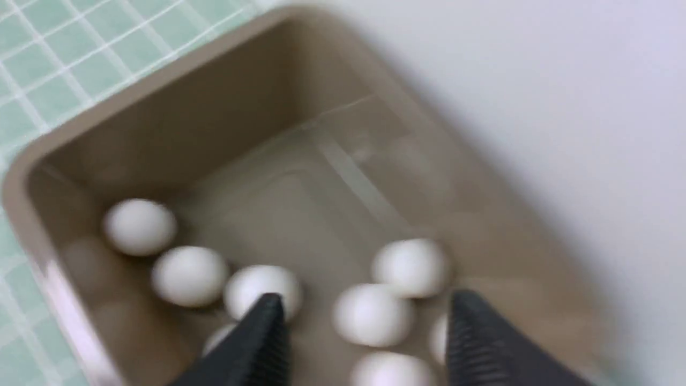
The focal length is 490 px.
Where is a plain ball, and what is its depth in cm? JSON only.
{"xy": [191, 272], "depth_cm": 31.6}
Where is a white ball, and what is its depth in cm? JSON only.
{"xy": [139, 223], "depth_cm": 32.3}
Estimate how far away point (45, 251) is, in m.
0.26
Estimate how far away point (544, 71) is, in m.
0.23
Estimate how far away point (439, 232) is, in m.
0.34
